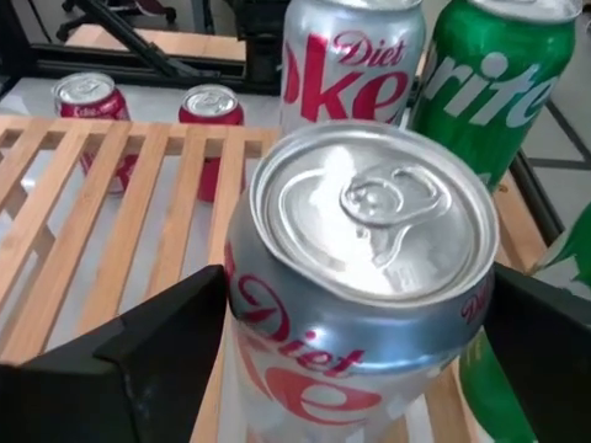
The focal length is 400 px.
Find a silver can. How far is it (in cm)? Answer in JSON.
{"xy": [353, 38], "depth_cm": 16.4}
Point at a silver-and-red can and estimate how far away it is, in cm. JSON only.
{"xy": [363, 239], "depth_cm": 8.6}
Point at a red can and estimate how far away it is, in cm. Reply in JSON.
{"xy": [211, 106], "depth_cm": 38.7}
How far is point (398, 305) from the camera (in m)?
0.08
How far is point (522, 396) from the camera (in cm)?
8.8
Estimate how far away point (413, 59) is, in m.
0.18
